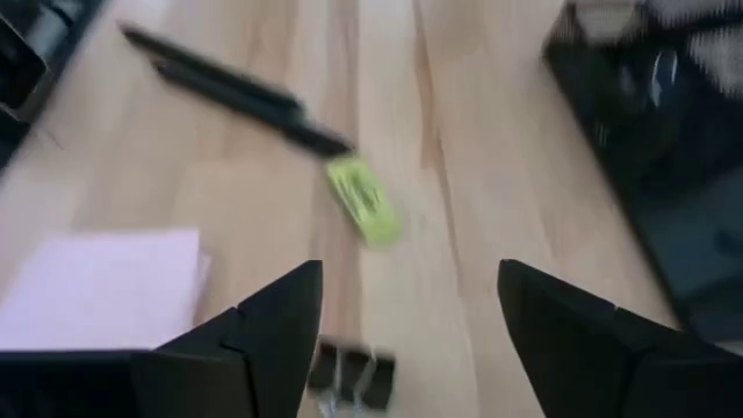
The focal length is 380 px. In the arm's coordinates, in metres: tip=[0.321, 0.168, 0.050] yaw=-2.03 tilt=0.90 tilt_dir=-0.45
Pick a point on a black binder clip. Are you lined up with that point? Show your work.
Black binder clip: pixel (347, 372)
Spot straight below the gripper: (398, 328)
Offset right in the image ≈ -0.021 m
Offset up in the image ≈ -0.019 m
Image right, in the arm's axes = (cos(yaw), sin(yaw)) = (cos(-2.03), sin(-2.03)) = (-0.443, -0.896)
Image up, in the arm's axes = (-sin(yaw), cos(yaw)) = (0.896, -0.443)
Move = offset right · image right + offset up · image up = -0.021 · (-0.443, -0.896) + (-0.019) · (0.896, -0.443) = (-0.008, 0.027) m
New position = tip + move = (0.321, 0.168) + (-0.008, 0.027) = (0.313, 0.195) m
Distance to move = √((-0.008)² + 0.027²) = 0.028 m
Lined up (within 0.02 m)? 0.028 ≥ 0.02, so no
